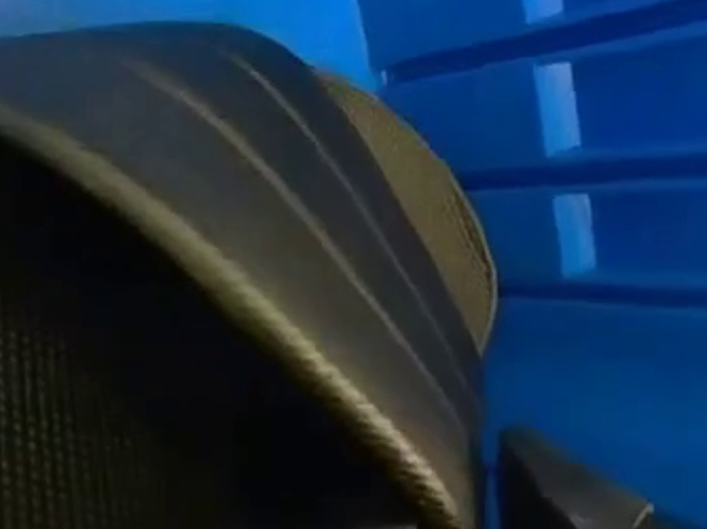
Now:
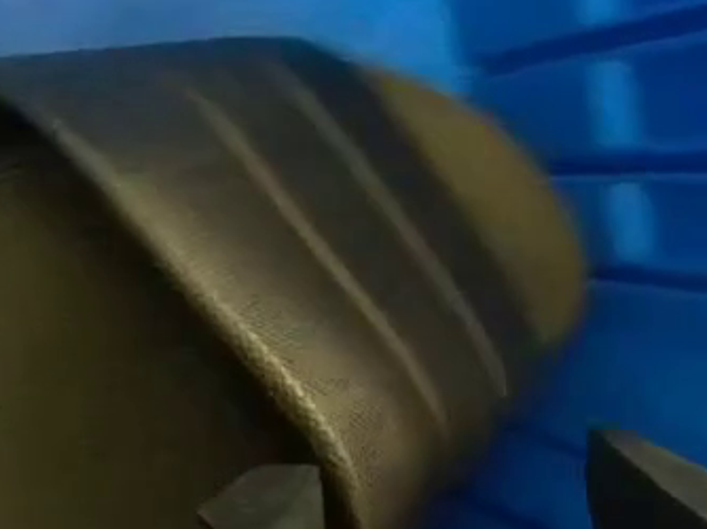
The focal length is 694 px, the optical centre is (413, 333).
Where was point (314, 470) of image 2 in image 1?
on the gripper
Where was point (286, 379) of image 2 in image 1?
moved
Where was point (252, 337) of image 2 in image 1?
moved
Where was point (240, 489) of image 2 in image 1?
on the gripper
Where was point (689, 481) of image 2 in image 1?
on the gripper
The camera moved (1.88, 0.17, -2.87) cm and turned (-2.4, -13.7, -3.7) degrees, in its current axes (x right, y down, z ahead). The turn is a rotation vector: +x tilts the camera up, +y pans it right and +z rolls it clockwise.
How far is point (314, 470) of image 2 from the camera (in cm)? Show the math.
Same point in image 1: it moves with the camera, so can't triangulate
Depth ≈ 8.7 cm
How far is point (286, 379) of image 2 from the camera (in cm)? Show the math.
Same point in image 1: it moved, so can't triangulate
Depth ≈ 11.1 cm
